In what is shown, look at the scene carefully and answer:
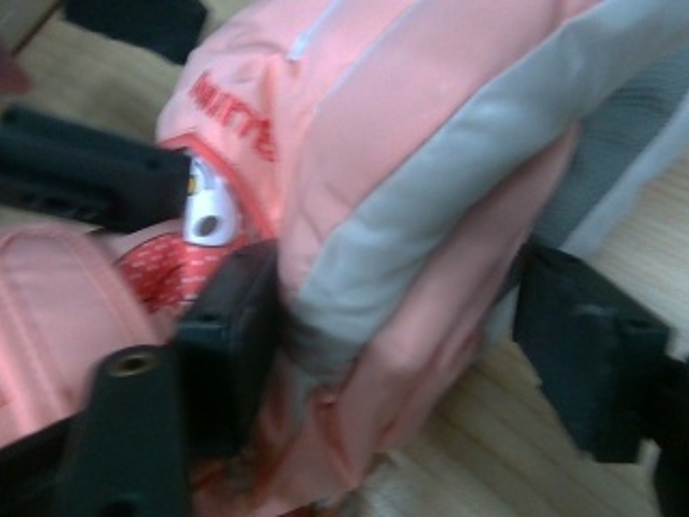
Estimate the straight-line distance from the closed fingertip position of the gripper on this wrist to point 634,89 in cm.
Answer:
7.8

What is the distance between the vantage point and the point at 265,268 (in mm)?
81

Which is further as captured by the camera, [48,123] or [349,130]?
[48,123]

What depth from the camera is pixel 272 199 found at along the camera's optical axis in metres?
0.088

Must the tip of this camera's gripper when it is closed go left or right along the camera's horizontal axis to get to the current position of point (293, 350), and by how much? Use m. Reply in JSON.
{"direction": "left", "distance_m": 0.020}

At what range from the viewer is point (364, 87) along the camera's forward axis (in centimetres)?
6.4

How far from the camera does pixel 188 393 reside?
69 millimetres

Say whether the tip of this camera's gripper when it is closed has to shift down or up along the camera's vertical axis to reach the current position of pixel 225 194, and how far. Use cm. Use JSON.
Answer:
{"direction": "up", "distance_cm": 1.8}

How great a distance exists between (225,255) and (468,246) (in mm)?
44

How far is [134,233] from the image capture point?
0.093 m

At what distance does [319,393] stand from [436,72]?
0.186ft

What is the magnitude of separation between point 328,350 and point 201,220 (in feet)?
0.112

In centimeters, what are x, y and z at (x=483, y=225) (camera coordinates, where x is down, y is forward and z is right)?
(-0.5, 7.1, 2.1)

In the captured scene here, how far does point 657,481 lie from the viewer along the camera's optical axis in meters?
0.066

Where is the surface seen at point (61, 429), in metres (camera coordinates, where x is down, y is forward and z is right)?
(0.022, 0.062, -0.037)

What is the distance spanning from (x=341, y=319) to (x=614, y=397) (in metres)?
0.042

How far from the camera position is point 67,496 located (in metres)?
0.045

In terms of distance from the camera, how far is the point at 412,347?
7.5 centimetres

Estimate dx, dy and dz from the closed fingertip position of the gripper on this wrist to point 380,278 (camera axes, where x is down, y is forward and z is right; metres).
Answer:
(-0.003, -0.041, -0.005)

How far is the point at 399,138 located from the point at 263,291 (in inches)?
1.33

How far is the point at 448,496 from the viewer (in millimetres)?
119

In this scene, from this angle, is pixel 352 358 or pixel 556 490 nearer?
pixel 352 358

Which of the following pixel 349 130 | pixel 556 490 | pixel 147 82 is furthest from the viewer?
pixel 147 82

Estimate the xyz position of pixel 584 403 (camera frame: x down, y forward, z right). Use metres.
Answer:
(0.022, 0.071, 0.037)

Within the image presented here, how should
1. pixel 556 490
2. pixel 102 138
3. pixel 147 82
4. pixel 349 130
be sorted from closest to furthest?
pixel 349 130
pixel 102 138
pixel 556 490
pixel 147 82

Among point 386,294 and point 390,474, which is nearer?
point 386,294
